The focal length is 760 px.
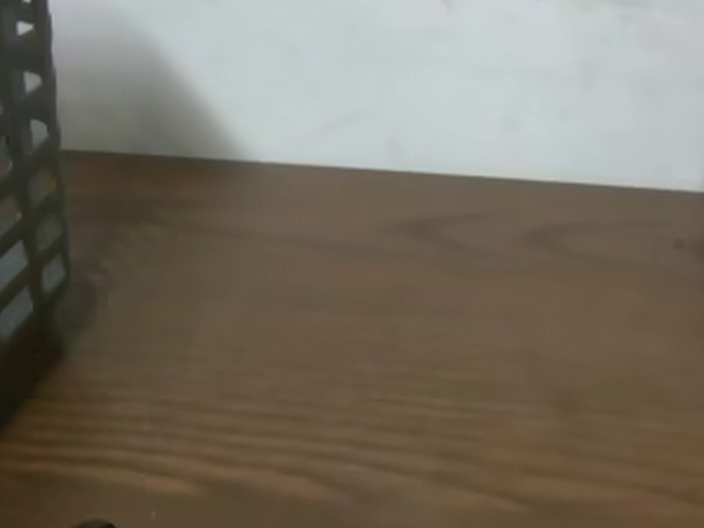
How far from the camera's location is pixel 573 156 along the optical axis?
1.956ft

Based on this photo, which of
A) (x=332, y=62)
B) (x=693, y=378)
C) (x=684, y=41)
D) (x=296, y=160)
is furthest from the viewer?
(x=296, y=160)

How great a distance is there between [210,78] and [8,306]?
0.32 metres

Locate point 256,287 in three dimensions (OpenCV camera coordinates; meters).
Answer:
(-0.055, 0.015, 0.476)

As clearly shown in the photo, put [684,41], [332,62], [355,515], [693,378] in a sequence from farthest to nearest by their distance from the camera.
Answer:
[332,62] → [684,41] → [693,378] → [355,515]

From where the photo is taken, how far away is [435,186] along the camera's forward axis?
60.3 cm

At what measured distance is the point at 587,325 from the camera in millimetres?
430

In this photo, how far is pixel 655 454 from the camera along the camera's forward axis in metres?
0.33

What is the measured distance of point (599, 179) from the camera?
60.2cm

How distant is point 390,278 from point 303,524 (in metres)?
0.20

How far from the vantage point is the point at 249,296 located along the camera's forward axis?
0.47m

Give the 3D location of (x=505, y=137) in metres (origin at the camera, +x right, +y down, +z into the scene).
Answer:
(0.123, -0.101, 0.601)

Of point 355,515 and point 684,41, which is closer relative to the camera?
point 355,515

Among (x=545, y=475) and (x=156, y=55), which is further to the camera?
(x=156, y=55)

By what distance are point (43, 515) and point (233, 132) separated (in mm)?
379

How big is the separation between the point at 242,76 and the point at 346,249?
187 millimetres

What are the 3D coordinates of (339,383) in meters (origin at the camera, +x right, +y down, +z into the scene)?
(-0.005, 0.061, 0.392)

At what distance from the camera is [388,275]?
0.49m

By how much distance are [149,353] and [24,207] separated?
0.10 meters

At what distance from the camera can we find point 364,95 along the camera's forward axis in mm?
605

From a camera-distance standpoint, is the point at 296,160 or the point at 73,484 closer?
the point at 73,484

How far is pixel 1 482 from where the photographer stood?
34.4 cm

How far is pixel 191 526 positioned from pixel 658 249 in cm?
35.4
